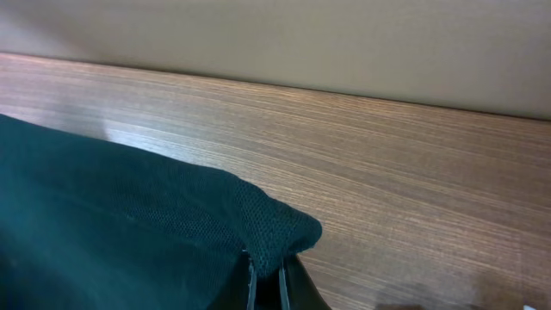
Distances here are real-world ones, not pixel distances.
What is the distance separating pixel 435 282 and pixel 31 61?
0.693 metres

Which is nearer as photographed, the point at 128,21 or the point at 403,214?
the point at 403,214

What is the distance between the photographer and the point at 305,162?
346mm

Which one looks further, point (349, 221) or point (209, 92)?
point (209, 92)

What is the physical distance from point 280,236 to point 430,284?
26.6 cm

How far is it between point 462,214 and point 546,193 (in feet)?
0.294

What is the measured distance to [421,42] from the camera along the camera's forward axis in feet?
0.891

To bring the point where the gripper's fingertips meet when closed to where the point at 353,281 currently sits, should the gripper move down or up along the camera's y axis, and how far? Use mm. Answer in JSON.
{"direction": "down", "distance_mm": 97}

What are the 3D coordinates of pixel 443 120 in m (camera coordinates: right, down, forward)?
(0.211, -0.041, 0.341)

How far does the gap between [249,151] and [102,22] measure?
260 millimetres

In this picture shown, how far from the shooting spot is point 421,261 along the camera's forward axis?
0.942 feet

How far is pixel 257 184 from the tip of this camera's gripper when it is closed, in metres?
0.249

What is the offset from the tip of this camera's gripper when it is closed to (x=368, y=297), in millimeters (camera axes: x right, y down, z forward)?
(97, 111, 187)

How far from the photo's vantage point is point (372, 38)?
0.926ft

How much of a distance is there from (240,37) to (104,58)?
0.866 ft

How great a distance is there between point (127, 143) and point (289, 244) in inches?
14.68

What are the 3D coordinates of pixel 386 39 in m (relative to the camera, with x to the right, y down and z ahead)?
(0.114, -0.116, 0.279)

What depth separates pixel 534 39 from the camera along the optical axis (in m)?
0.238

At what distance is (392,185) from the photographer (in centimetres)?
32.1

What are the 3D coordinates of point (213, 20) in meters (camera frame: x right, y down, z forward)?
(-0.067, -0.151, 0.314)

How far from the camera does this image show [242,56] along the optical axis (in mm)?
360

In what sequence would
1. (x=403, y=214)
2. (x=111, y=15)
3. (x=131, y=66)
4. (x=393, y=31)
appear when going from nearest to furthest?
(x=393, y=31), (x=403, y=214), (x=111, y=15), (x=131, y=66)

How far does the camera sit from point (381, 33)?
27.3 cm

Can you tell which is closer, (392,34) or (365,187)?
(392,34)

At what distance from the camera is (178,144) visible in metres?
0.382

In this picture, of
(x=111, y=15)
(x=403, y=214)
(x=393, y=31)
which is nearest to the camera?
(x=393, y=31)

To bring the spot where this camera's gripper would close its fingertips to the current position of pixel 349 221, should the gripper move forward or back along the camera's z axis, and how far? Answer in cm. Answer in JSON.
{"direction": "forward", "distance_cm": 21.8}
